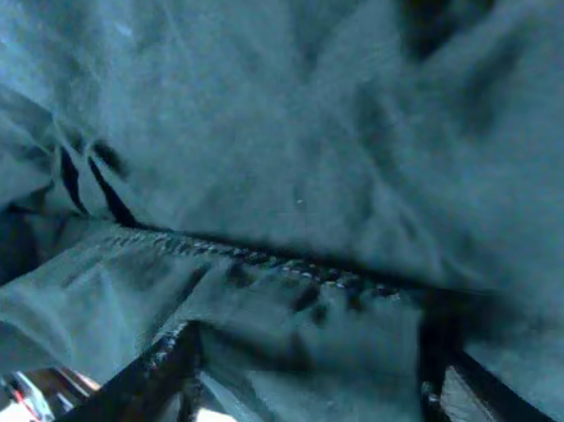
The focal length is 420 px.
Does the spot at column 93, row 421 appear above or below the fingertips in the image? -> The spot at column 93, row 421 appears below the fingertips in the image.
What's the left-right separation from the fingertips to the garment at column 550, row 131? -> About 45 mm to the right, I think.
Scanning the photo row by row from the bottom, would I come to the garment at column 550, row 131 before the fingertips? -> No.
